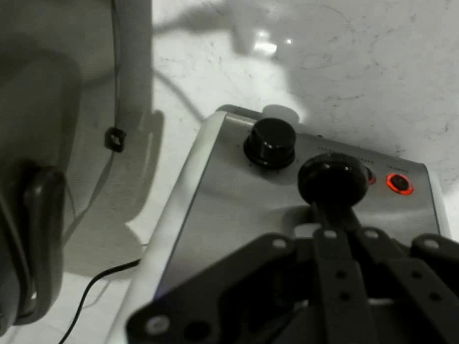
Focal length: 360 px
Q: right or left: where does the red-lit button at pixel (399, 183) have to go to get to the black dial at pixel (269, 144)?
A: Left
Q: Can you confirm whether the black dial is narrower than 7 cm? Answer yes or no.
A: Yes
